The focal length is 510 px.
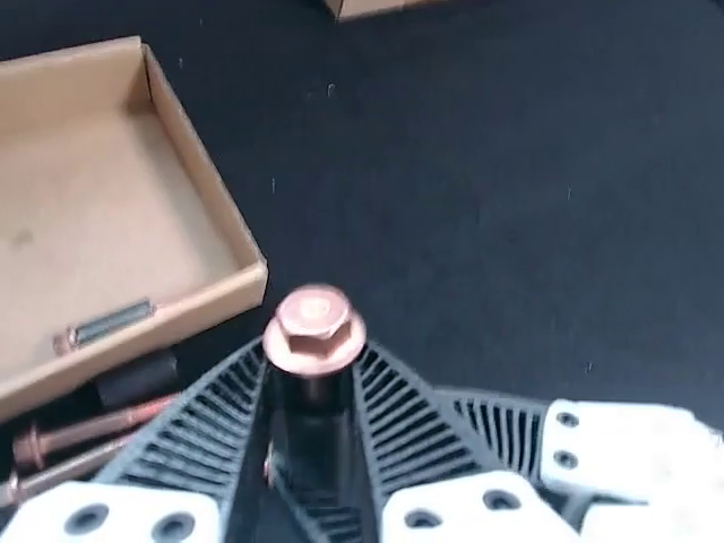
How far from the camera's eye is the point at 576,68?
15.66 inches

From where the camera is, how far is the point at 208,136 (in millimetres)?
315

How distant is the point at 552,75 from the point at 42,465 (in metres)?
0.404

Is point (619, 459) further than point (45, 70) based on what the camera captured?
No

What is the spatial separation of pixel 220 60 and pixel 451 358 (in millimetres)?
246

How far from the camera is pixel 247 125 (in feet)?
1.063

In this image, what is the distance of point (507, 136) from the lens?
0.355 m

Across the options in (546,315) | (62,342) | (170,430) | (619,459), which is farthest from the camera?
(546,315)

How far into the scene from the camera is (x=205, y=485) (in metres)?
0.081

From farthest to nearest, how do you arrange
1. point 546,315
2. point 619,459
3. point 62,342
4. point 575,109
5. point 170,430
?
point 575,109
point 546,315
point 62,342
point 619,459
point 170,430

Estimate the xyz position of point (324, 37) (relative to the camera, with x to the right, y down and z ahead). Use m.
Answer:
(-0.028, -0.167, 0.368)

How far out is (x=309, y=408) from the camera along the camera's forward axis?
113mm

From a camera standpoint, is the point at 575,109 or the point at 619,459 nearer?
the point at 619,459

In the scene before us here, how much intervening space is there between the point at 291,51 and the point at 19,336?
0.801ft

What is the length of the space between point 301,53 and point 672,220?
277 millimetres

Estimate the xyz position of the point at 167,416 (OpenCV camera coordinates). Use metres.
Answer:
(-0.035, 0.026, 0.092)

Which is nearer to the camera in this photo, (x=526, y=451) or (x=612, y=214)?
(x=526, y=451)

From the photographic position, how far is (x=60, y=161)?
0.289m

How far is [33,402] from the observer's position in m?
0.217

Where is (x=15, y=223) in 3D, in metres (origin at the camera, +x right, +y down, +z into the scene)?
(-0.183, -0.025, 0.270)

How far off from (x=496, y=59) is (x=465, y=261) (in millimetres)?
179

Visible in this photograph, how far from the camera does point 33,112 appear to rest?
0.274 m

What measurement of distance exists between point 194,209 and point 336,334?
21.3cm
